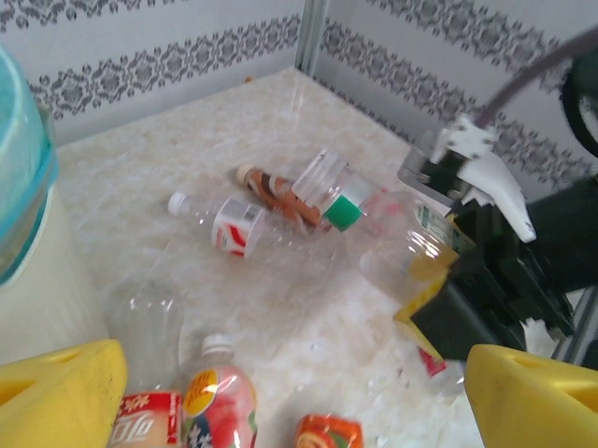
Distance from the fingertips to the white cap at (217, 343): 29.4 cm.
